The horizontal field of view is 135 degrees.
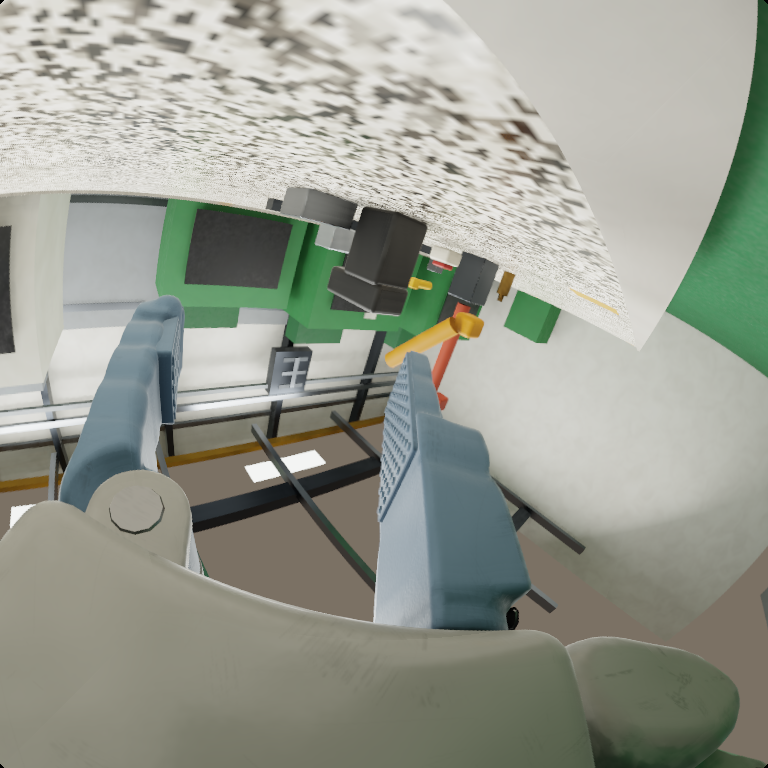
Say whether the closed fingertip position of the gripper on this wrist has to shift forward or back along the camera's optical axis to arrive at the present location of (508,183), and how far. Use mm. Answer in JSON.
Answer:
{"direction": "back", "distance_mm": 56}

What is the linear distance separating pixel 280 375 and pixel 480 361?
13.059 feet

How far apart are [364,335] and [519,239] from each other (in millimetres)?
6702

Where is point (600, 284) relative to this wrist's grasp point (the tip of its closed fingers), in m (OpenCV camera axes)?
(0.162, -0.075, 0.060)

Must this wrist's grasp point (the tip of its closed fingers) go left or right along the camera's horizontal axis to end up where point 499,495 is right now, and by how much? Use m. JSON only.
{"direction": "right", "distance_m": 0.021}

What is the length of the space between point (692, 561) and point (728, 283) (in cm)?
544.4

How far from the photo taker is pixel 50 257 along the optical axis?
1172 mm

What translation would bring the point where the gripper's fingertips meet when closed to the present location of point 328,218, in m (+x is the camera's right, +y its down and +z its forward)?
(-0.058, -0.157, 0.137)

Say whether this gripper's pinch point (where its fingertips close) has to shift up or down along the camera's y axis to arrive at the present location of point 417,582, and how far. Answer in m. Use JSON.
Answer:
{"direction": "down", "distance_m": 0.036}

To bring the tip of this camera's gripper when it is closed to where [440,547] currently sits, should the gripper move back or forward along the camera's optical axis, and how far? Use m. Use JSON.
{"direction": "back", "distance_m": 0.095}

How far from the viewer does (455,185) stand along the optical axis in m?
0.117

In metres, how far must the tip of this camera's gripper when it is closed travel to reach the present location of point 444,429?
0.063

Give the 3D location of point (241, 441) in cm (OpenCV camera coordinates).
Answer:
(-280.8, 113.3, 593.7)

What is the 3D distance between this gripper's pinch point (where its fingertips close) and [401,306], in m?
0.200

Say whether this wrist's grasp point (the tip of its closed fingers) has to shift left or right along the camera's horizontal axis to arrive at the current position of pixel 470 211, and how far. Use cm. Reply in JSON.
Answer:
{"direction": "right", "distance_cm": 4.4}

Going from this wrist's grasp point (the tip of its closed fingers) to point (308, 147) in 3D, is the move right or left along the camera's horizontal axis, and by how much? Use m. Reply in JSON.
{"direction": "left", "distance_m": 0.037}

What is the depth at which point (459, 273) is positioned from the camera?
1.723ft

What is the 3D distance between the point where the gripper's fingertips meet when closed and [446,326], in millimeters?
137

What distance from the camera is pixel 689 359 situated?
364.3cm

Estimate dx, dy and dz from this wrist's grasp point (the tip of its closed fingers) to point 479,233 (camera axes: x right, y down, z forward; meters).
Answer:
(0.072, -0.120, 0.091)
